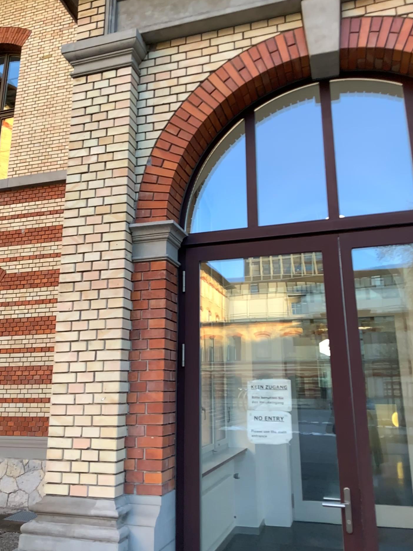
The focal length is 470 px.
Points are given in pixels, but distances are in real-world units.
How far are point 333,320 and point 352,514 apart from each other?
3.84 ft

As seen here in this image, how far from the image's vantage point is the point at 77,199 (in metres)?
3.48

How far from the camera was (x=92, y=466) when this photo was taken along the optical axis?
9.74 feet

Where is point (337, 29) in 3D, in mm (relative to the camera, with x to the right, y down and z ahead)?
(938, -1762, 3313)

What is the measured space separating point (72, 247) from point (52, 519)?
5.81ft

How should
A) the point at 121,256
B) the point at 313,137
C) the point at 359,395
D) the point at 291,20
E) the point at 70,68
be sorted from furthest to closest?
1. the point at 313,137
2. the point at 70,68
3. the point at 291,20
4. the point at 121,256
5. the point at 359,395

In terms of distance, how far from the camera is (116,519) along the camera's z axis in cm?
281

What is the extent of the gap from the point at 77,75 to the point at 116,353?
229 centimetres

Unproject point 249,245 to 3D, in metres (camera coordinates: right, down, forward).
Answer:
(0.31, -0.22, 3.42)

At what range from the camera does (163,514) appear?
118 inches

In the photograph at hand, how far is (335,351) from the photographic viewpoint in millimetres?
3072

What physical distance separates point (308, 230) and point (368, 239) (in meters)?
0.40

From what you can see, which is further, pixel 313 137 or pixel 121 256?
pixel 313 137

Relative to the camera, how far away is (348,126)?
14.1ft

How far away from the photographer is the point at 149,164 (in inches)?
138

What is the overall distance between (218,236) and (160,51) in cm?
160

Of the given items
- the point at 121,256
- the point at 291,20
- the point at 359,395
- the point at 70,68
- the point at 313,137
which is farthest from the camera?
the point at 313,137

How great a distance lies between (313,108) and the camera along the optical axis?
4.13 meters

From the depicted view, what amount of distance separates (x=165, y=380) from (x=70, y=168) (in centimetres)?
176

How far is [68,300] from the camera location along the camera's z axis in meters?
3.30

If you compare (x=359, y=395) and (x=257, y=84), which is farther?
(x=257, y=84)

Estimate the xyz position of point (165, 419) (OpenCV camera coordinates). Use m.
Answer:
(-0.28, 0.97, 3.16)
